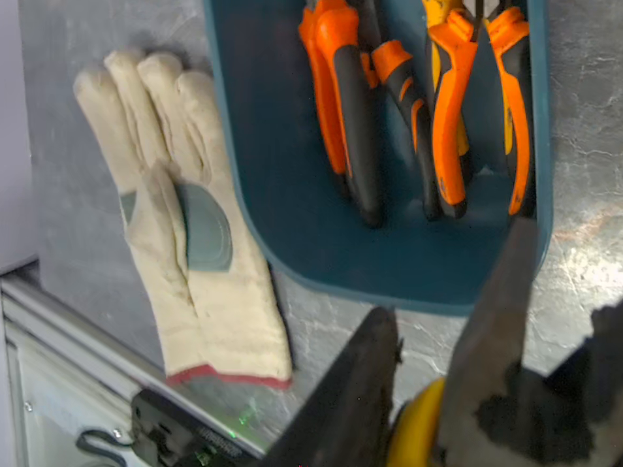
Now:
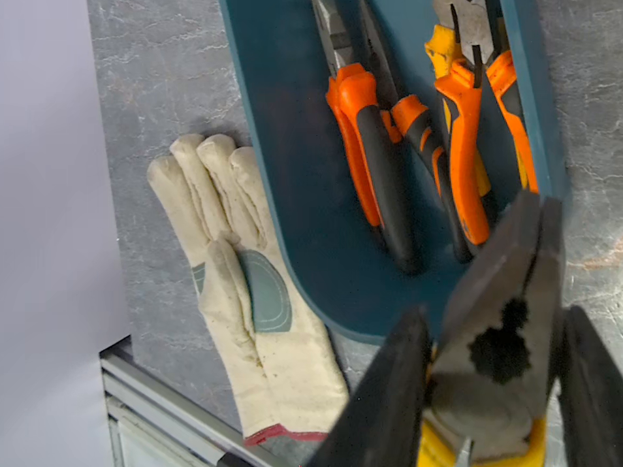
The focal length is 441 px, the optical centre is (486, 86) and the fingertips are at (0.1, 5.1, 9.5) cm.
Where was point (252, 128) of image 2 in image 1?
[213, 51]
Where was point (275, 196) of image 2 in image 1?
[233, 128]
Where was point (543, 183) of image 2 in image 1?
[538, 157]
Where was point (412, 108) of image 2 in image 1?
[395, 54]
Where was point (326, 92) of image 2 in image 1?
[299, 23]
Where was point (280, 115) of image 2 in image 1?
[245, 41]
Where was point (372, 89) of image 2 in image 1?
[354, 27]
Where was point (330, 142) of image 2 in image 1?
[298, 77]
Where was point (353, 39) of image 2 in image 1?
out of view
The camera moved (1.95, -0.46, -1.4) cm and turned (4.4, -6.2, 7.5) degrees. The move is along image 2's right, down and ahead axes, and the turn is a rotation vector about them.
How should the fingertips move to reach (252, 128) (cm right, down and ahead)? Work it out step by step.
Same point in image 1: (213, 51)
Lens distortion: small
Without the rotation = (213, 51) rotated by (-4.4, 6.2, -7.5) degrees = (275, 117)
Shift in x = 275 - 252 = 23 px
Pixels from centre = 275 - 486 = -211 px
Depth = (focal length * move right - pixels from centre * move ahead) / shift = (441 * 1.95 - (-211) * (-1.4)) / 23 = (859.95 - 295.4) / 23 = 564.55 / 23 = 24.5 cm
Right of the camera = (x - centre x) * depth / focal length = (252 - 486) * 24.5 / 441 = -13.0 cm
Down from the camera = (y - centre y) * depth / focal length = (128 - 86) * 24.5 / 441 = 2.3 cm
From the fingertips = (right, down, depth) - fingertips = (-13.0, 2.3, 24.5) - (0.1, 5.1, 9.5) = (-13.1, -2.8, 15.0) cm
Between the fingers? no
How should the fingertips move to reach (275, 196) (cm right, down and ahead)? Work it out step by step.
Same point in image 1: (233, 128)
Lens distortion: small
Without the rotation = (233, 128) rotated by (-4.4, 6.2, -7.5) degrees = (299, 188)
Shift in x = 299 - 275 = 24 px
Pixels from centre = 299 - 486 = -187 px
Depth = (focal length * move right - pixels from centre * move ahead) / shift = (441 * 1.95 - (-187) * (-1.4)) / 24 = (859.95 - 261.8) / 24 = 598.15 / 24 = 24.9 cm
Right of the camera: about -12.0 cm
Down from the camera: about 5.8 cm
From the fingertips = (right, down, depth) - fingertips = (-12.0, 5.8, 24.9) - (0.1, 5.1, 9.5) = (-12.1, 0.7, 15.4) cm
Between the fingers? no
